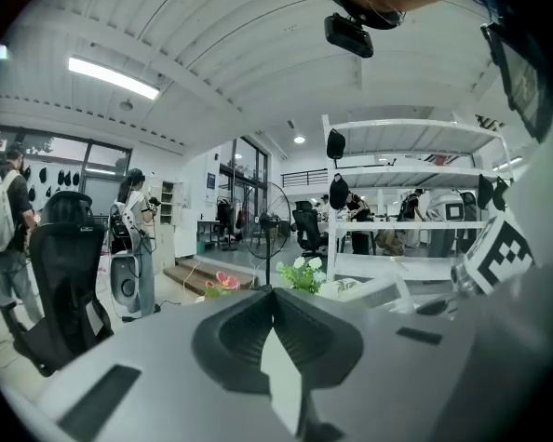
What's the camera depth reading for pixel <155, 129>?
1.96 m
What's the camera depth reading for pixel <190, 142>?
2.70 m
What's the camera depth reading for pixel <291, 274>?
0.40 m
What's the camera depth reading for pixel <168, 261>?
2.31 m
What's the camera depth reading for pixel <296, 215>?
2.36 m
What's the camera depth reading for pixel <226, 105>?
1.68 m
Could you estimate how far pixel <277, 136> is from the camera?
5.87 m
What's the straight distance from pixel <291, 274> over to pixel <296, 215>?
2.00 m
